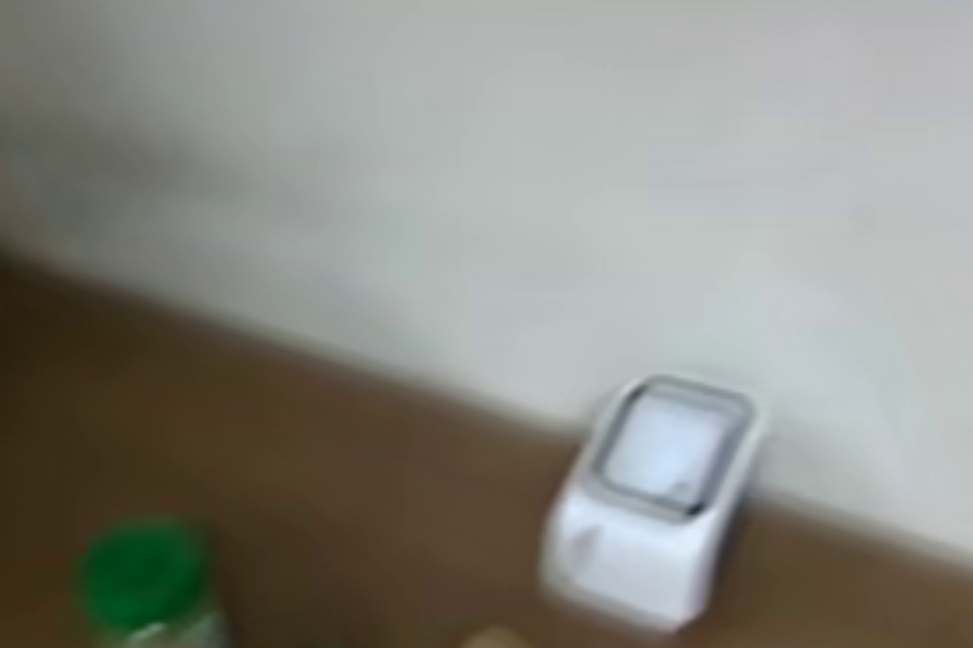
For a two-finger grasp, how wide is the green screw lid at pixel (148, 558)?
66 millimetres.
